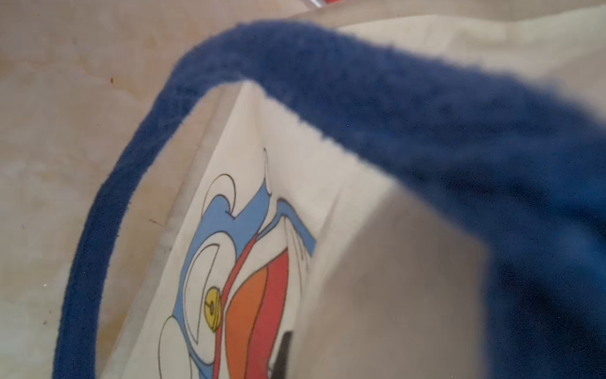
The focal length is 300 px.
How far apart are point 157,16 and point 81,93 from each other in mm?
107

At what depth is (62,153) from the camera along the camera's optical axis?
23.0 cm

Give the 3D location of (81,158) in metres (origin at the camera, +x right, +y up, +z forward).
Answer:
(-0.181, 0.024, 0.239)

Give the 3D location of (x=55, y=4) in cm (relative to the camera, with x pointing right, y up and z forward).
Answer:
(-19.8, 13.9, 23.1)

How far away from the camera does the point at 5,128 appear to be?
207 millimetres

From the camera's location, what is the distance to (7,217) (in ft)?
0.68

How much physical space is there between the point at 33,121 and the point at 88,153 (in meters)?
0.04

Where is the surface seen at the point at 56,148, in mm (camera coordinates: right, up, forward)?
(-192, 30, 228)

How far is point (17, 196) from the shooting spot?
0.21 m

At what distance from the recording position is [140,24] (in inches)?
10.93

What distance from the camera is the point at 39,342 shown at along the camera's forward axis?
0.710 ft

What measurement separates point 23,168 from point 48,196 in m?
0.02

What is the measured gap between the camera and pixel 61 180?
0.752 ft

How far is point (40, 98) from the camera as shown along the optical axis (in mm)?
222

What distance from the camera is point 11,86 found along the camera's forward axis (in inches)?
8.27
